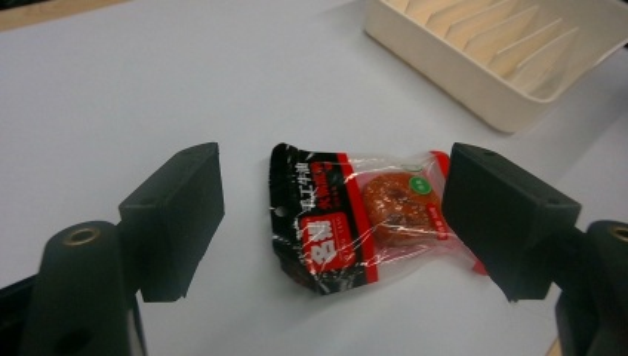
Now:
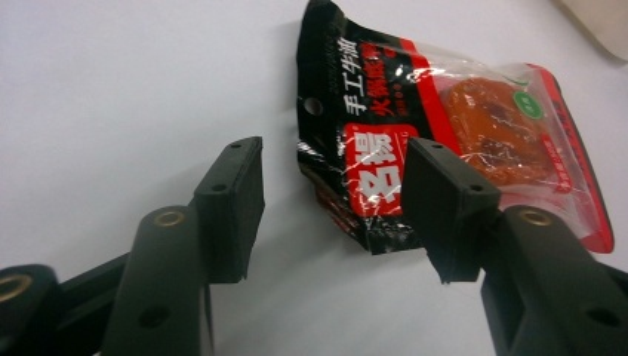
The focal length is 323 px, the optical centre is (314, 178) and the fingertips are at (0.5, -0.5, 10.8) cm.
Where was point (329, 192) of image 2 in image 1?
[292, 263]
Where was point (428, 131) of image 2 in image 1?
[352, 215]
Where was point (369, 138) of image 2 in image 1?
[317, 224]
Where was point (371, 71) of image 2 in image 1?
[317, 181]
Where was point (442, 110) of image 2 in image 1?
[361, 200]
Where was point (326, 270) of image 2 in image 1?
[292, 317]
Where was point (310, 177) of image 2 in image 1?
[280, 256]
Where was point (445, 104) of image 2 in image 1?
[363, 195]
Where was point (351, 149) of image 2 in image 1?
[306, 233]
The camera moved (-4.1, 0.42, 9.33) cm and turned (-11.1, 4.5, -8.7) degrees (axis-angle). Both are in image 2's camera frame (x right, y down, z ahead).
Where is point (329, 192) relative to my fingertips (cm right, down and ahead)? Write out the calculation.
Same point in image 1: (292, 263)
Lens distortion: small
Corrected for the turn = (292, 263) rotated by (11.1, -4.5, 8.7) degrees = (260, 193)
Shift in x = 260 - 329 = -69 px
Pixels from centre = 260 - 314 = -54 px
Depth = (focal length * move right - pixels from centre * move ahead) / shift = (323 * (-4.1) - (-54) * 9.33) / (-69) = (-1324.3 - (-503.82)) / (-69) = -820.48 / (-69) = 11.9 cm
Right of the camera = (x - centre x) * depth / focal length = (329 - 314) * 11.9 / 323 = 0.6 cm
Down from the camera = (y - centre y) * depth / focal length = (192 - 178) * 11.9 / 323 = 0.5 cm
Offset = (right, down, depth) - fingertips = (0.6, 0.5, 11.9) - (0.5, -0.5, 10.8) = (0.1, 1.0, 1.1) cm
Between the fingers? maybe
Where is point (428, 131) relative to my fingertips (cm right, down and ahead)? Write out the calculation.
Same point in image 1: (352, 215)
Lens distortion: small
Corrected for the turn = (352, 215) rotated by (11.1, -4.5, 8.7) degrees = (325, 156)
Shift in x = 325 - 428 = -103 px
Pixels from centre = 325 - 314 = 11 px
Depth = (focal length * move right - pixels from centre * move ahead) / shift = (323 * (-4.1) - 11 * 9.33) / (-103) = (-1324.3 - 102.63) / (-103) = -1426.93 / (-103) = 13.9 cm
Right of the camera = (x - centre x) * depth / focal length = (428 - 314) * 13.9 / 323 = 4.9 cm
Down from the camera = (y - centre y) * depth / focal length = (131 - 178) * 13.9 / 323 = -2.0 cm
Offset = (right, down, depth) - fingertips = (4.9, -2.0, 13.9) - (0.5, -0.5, 10.8) = (4.4, -1.5, 3.1) cm
Between the fingers? no
